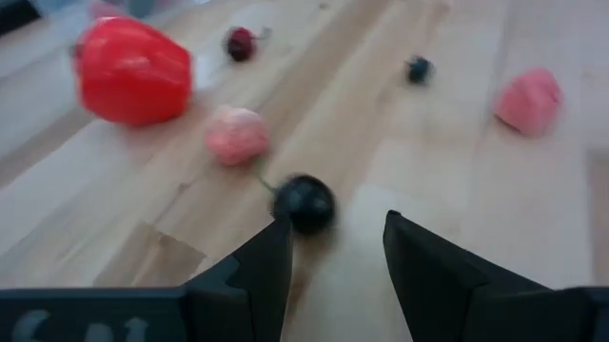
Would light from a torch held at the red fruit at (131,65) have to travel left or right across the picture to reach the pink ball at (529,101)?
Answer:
Right
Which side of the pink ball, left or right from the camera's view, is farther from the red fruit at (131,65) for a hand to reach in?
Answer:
Right
